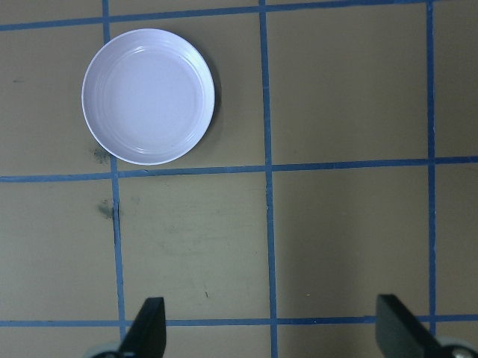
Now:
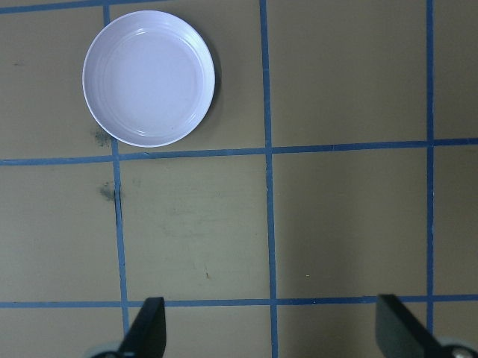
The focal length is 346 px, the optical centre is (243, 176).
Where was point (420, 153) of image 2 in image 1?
[421, 171]
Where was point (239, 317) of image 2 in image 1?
[238, 337]
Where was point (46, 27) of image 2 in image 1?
[46, 44]
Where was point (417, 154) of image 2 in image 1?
[418, 172]
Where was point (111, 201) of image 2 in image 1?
[110, 218]
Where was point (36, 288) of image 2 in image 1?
[33, 306]
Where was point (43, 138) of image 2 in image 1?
[42, 155]
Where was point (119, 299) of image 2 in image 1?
[116, 318]
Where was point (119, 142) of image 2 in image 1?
[118, 160]
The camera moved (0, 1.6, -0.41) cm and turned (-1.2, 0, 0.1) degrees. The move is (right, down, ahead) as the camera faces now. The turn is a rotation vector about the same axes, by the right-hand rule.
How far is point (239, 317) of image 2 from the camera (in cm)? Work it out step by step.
Match in image 1: (238, 337)
Lens distortion: small
Corrected for the turn = (238, 337) rotated by (1.2, 0, -0.1) degrees = (238, 328)
Parallax in y = 328 - 317 = 11 px
Pixels from centre = 328 - 176 = 152 px
Depth = (focal length * move down - pixels from centre * move ahead) / parallax = (346 * 1.6 - 152 * (-0.41)) / 11 = (553.6 - (-62.32)) / 11 = 615.92 / 11 = 56.0 cm
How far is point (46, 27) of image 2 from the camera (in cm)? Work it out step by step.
Match in image 1: (46, 44)
Lens distortion: small
Corrected for the turn = (46, 44) rotated by (1.2, 0, -0.1) degrees = (44, 36)
Parallax in y = 36 - 27 = 9 px, too small to triangulate
Depth ≈ 53.9 cm
